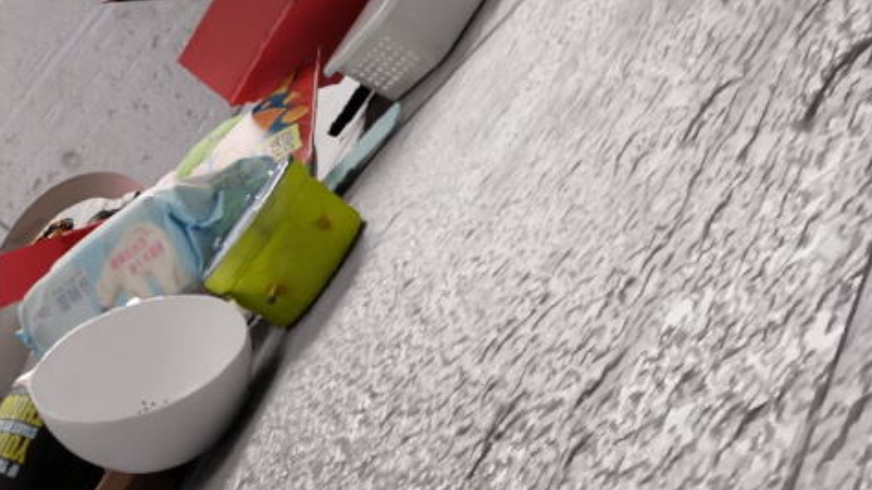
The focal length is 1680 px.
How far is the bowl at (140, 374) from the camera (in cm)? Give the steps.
Opposite edges: (27, 382), (251, 382)
Physical size ≈ 11.3 cm
Size in pixels = 251 - 27 = 224 px
Distance from the camera = focal length * physical size / size in pixels = 1680 * 11.3 / 224 = 84.8 cm
